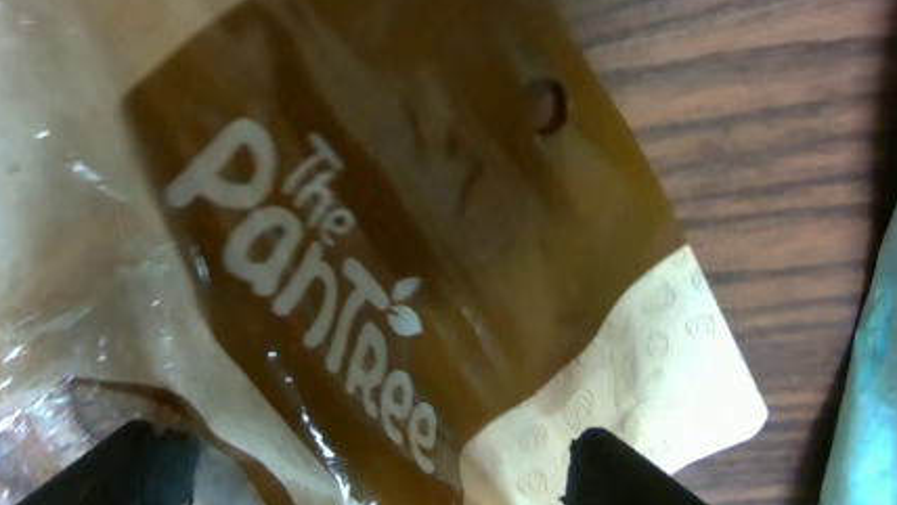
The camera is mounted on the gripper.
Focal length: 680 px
**Question:** The bag at (179, 158) closer than 10 cm to the fingertips? Yes or no?
**Answer:** yes

